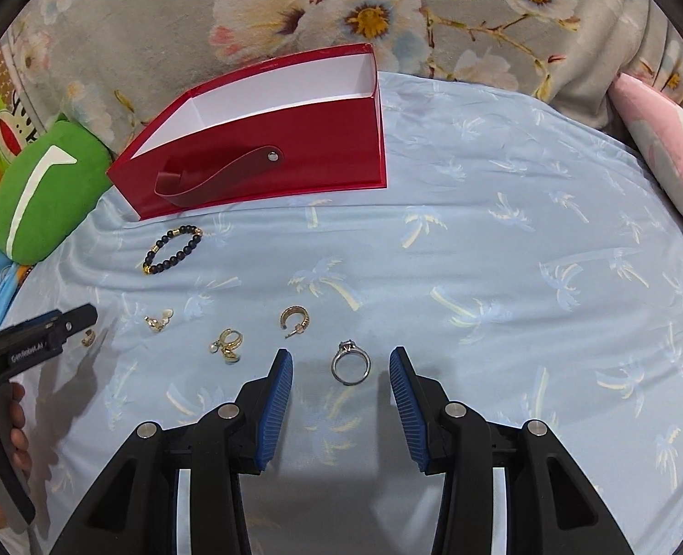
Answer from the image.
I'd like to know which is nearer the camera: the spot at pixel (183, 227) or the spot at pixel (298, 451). The spot at pixel (298, 451).
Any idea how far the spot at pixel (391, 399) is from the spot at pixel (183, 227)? 258 mm.
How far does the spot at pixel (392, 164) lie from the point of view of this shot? 287 mm.
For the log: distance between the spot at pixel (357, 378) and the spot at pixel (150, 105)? 599 mm.
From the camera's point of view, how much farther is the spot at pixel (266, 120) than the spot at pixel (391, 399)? 75 mm.
